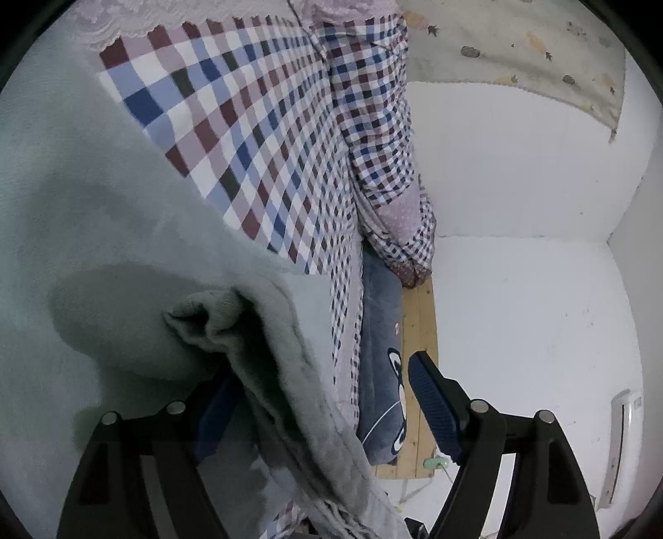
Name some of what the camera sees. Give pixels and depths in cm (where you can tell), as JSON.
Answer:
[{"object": "checked sheet", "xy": [249, 137], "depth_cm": 16.6}, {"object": "dark blue blanket", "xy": [379, 373], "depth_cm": 92.4}, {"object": "walls", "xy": [518, 290], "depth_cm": 130.2}, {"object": "bed rail", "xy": [420, 319], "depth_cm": 136.7}, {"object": "ribbed knit cuff", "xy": [203, 311]}, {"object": "pillow", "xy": [385, 137], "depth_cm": 66.2}]

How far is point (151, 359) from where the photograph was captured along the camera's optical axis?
0.081 m

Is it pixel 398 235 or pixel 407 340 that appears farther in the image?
pixel 407 340

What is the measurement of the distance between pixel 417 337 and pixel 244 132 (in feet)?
4.403

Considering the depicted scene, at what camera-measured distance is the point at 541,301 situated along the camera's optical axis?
1211mm

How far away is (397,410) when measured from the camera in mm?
857

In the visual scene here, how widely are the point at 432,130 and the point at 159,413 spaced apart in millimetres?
1384

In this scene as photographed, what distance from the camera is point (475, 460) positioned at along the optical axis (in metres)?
0.044

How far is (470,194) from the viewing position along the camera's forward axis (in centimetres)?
130.9

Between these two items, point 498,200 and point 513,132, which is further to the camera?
point 498,200

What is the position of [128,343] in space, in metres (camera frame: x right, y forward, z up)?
(-0.075, 0.073, -0.021)

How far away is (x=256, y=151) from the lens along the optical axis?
0.180m

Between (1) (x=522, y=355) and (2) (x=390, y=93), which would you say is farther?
(1) (x=522, y=355)

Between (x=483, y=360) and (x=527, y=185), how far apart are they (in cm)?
112.6

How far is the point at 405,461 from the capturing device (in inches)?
39.60

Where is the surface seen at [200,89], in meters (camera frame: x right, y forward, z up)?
(-0.074, 0.102, 0.116)

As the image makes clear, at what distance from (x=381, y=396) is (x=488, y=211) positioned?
136.5 cm

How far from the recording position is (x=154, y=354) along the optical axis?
8.2 centimetres
